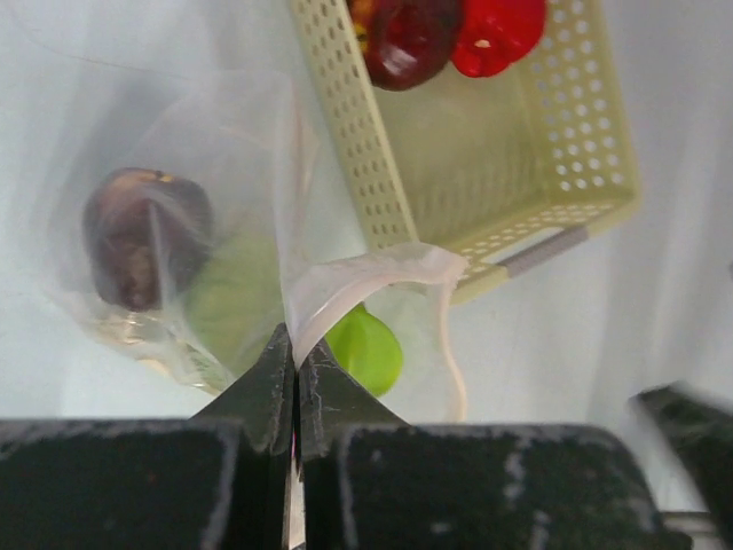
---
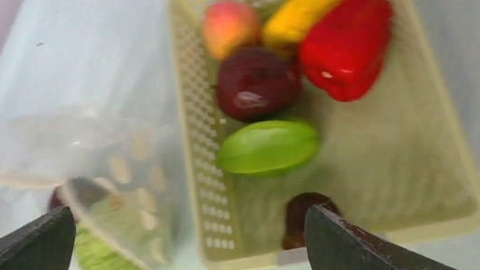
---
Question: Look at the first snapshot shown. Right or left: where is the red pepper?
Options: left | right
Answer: right

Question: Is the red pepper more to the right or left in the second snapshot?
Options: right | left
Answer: right

